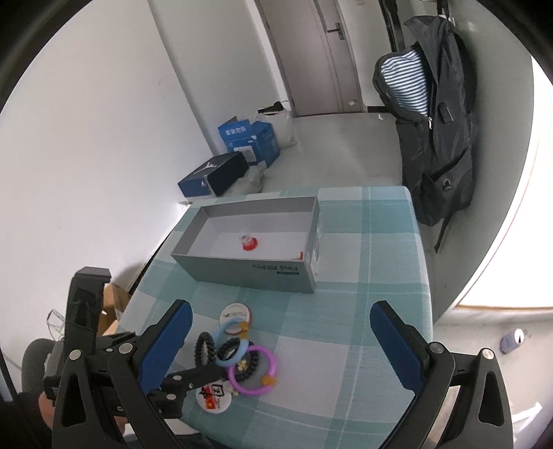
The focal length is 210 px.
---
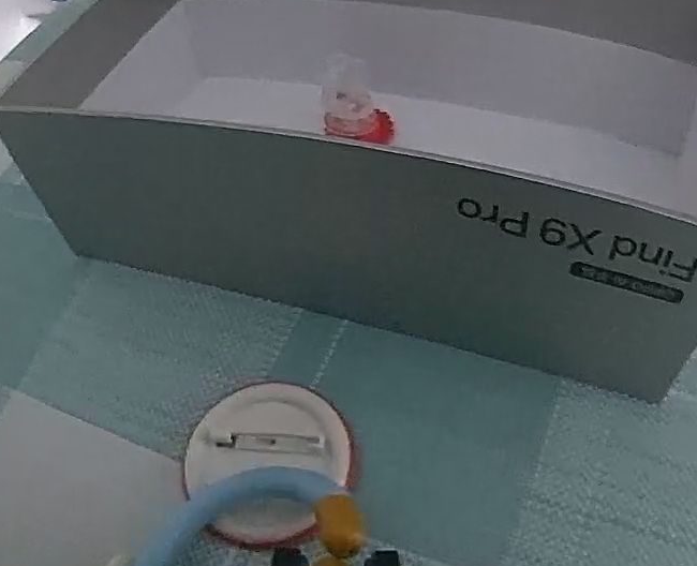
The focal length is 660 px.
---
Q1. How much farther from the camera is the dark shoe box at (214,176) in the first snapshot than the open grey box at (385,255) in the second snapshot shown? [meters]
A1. 0.870 m

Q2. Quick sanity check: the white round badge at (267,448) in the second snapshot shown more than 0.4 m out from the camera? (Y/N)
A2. N

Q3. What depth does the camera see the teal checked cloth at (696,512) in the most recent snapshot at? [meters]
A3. approx. 0.132 m

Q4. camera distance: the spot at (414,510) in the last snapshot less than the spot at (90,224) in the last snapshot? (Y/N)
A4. Y

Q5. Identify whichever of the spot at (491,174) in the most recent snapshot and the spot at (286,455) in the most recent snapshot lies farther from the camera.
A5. the spot at (286,455) in the most recent snapshot

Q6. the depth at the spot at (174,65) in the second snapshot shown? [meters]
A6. approx. 0.228 m

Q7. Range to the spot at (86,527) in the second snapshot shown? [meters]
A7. approx. 0.147 m

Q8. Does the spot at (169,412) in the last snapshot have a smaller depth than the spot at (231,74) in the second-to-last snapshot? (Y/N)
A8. Y

